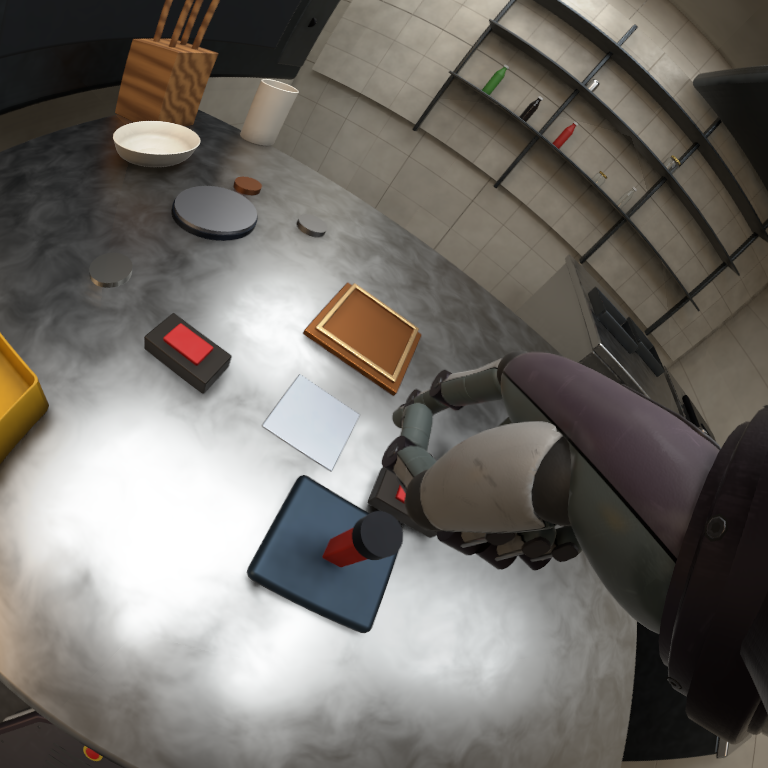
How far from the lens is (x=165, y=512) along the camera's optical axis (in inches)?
10.66

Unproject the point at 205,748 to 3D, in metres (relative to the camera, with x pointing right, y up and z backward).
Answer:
(-0.145, -0.296, -0.164)

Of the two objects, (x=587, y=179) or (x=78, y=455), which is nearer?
(x=78, y=455)

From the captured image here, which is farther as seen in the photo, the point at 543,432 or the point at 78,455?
the point at 78,455

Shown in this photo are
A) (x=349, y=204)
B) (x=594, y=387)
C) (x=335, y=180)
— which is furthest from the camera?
(x=335, y=180)

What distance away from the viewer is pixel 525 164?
2136 millimetres

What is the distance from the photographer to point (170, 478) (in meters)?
0.290

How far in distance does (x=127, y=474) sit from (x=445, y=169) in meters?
2.831

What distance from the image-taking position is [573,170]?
203.6cm

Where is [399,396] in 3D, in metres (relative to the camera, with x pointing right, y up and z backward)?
(0.021, -0.017, -0.503)

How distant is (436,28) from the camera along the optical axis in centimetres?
163.9

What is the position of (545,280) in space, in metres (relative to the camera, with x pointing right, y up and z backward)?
(1.330, 0.852, -2.730)

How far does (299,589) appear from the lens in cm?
28.0

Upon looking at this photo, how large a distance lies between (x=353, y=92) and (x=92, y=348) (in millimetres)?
2887

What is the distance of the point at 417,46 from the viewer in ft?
5.801

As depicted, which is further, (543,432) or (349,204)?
(349,204)

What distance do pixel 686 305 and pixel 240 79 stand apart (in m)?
3.789

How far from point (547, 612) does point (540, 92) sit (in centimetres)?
277.9

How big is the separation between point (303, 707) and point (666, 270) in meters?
3.252

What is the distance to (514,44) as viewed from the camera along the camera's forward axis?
1.543 m

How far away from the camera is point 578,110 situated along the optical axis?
1.740 metres

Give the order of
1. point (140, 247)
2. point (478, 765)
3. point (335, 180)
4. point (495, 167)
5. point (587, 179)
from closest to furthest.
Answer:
point (478, 765), point (140, 247), point (587, 179), point (495, 167), point (335, 180)

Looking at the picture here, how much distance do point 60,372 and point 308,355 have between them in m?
0.302
